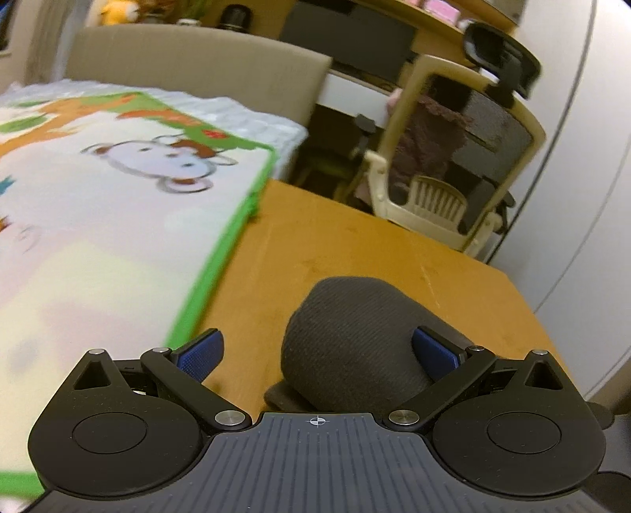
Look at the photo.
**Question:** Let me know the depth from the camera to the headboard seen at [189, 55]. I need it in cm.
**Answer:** 98.6

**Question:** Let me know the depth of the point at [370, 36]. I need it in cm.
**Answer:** 125.9

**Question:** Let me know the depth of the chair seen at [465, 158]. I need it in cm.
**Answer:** 74.0

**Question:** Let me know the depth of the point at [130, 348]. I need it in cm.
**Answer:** 13.6

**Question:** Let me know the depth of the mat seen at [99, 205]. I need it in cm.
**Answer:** 22.3

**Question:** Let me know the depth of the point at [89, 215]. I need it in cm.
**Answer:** 20.9

